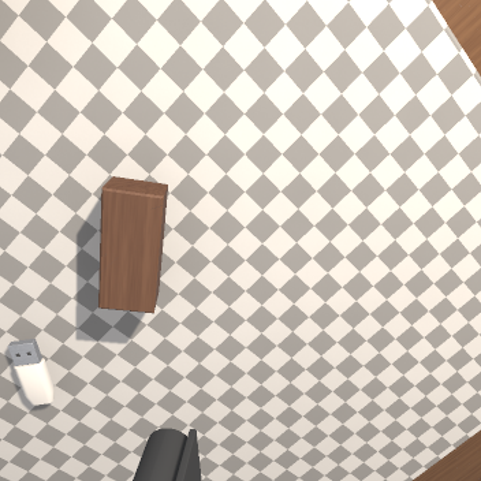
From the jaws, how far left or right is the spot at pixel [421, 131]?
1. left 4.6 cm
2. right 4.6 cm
2

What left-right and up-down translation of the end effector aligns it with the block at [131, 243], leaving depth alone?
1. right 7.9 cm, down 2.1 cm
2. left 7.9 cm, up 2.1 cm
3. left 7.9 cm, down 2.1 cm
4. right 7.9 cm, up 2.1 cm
2

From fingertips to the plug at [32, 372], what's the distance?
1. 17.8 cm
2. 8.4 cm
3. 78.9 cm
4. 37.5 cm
1

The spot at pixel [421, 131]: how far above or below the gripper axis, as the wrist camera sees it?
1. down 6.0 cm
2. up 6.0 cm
2

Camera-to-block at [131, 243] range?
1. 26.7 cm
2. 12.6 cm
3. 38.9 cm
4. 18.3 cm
4

